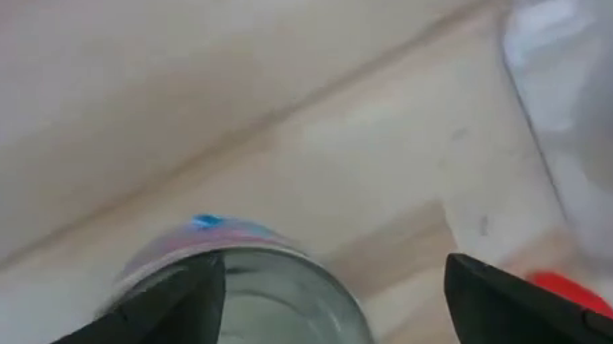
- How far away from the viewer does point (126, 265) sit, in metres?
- Depth: 0.146 metres.
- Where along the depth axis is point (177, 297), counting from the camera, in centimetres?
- 7.7 centimetres.
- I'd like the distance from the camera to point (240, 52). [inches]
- It's roughly 5.8 inches from the lens.
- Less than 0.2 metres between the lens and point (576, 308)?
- Yep
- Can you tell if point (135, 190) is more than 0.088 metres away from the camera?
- Yep
